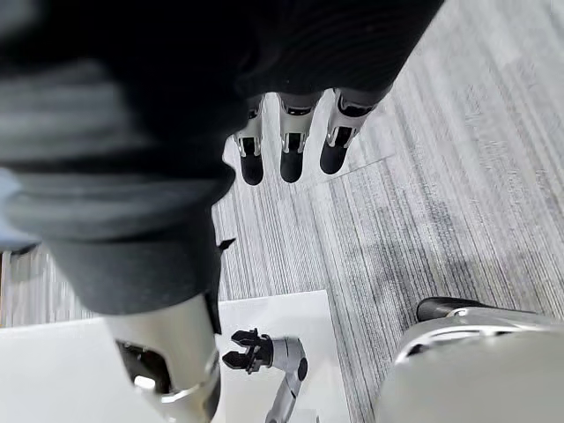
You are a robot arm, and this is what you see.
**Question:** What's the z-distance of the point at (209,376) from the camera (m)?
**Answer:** 0.079 meters.

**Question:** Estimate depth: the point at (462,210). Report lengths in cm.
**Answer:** 47.3 centimeters.

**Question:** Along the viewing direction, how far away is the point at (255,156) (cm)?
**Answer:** 16.5 centimeters.

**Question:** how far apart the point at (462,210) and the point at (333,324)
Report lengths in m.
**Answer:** 0.329 meters.

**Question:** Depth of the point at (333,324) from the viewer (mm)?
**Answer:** 552 millimeters.

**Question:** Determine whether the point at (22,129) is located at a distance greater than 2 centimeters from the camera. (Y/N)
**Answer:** Y.

